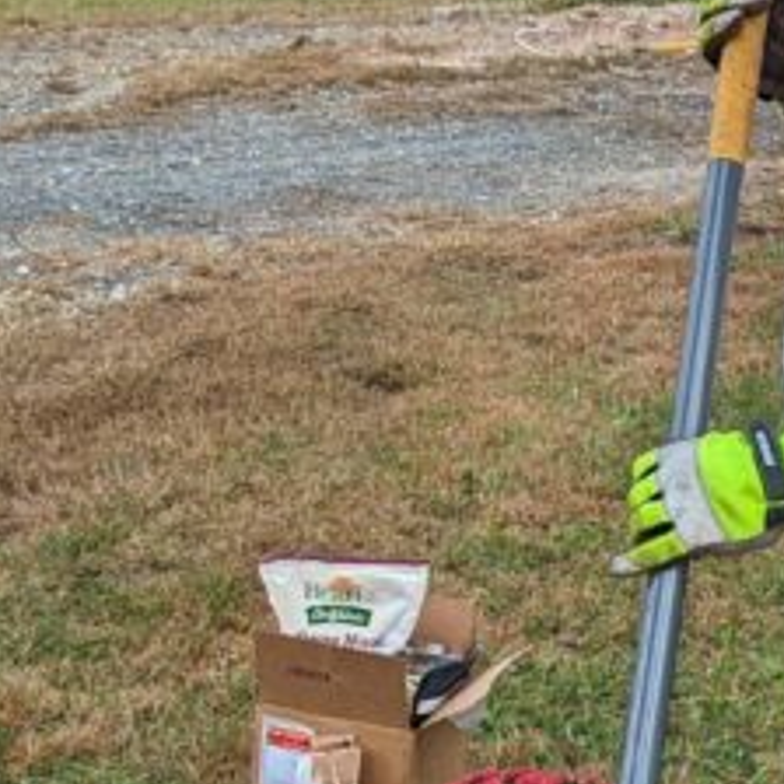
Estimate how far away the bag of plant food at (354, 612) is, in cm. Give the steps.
Edge pixels: (260, 584), (429, 589)
Real span ~ 25.8 cm
Span in the image = sqrt((429 - 260)**2 + (589 - 584)**2) = 169 px
Focal length ~ 2260 px
Distance from the camera = focal length * real span / span in the image = 2260 * 25.8 / 169 = 345.0 cm
